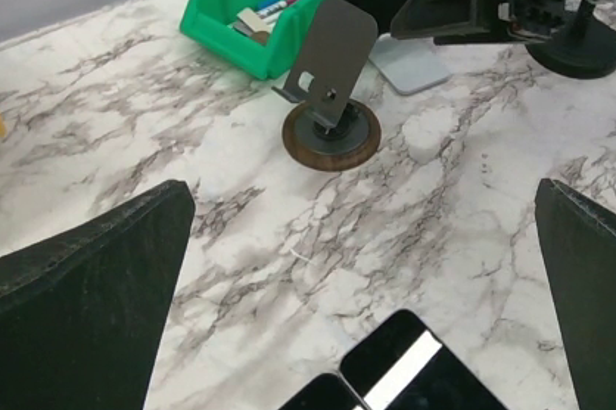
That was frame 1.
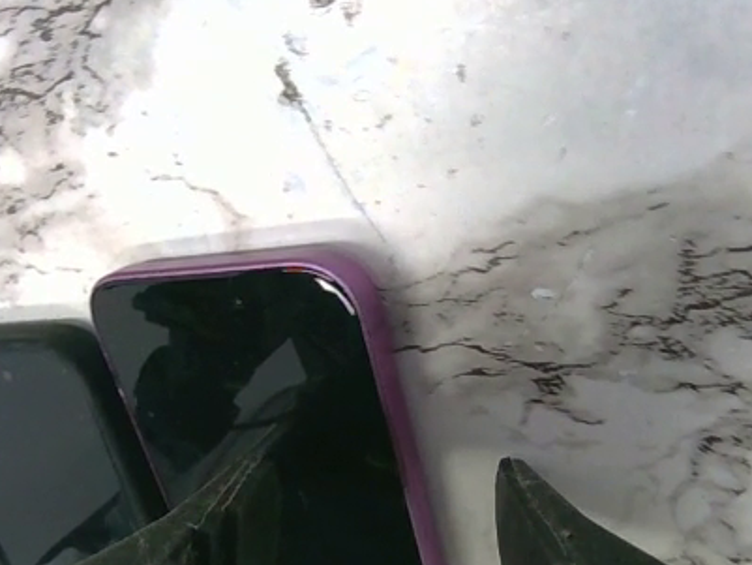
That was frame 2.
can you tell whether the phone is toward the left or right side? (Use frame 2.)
left
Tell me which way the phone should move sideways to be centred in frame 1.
left
